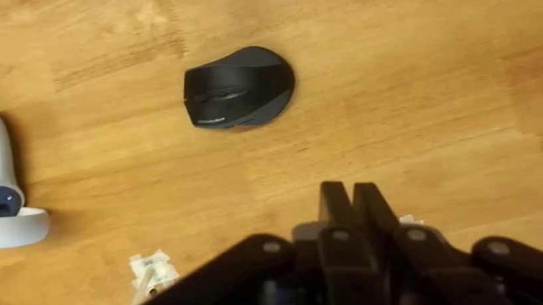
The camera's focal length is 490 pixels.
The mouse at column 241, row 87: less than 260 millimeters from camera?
no
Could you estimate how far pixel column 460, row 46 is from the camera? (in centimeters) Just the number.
45
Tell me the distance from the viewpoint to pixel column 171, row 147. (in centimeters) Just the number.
48
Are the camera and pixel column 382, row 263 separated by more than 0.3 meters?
no
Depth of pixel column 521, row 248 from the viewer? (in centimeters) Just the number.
12
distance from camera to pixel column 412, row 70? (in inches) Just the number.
18
